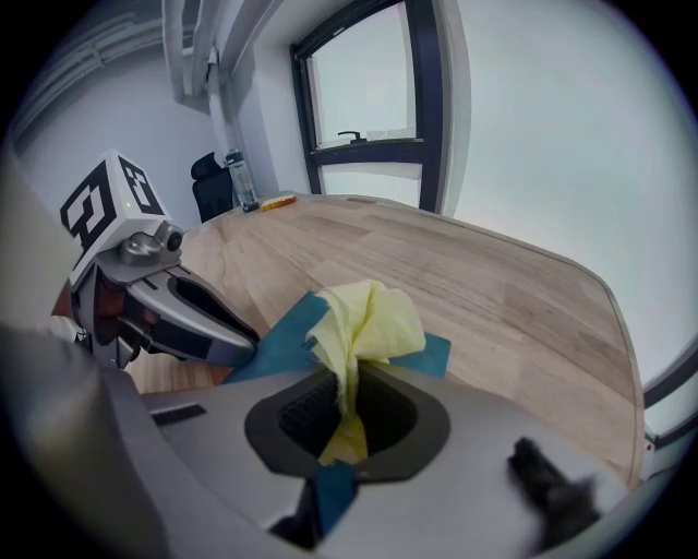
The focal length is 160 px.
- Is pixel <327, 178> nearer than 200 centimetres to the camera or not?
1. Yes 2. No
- 1
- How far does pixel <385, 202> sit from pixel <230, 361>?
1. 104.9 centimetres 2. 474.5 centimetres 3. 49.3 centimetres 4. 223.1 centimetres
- 3
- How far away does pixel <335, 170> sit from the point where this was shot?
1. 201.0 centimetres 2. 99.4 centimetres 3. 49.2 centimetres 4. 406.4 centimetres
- 2
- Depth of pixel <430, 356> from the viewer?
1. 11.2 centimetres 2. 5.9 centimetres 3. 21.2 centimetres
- 1
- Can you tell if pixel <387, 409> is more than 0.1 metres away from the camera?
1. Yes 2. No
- 2
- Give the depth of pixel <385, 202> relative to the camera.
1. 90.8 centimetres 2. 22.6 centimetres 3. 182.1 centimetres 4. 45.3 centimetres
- 4
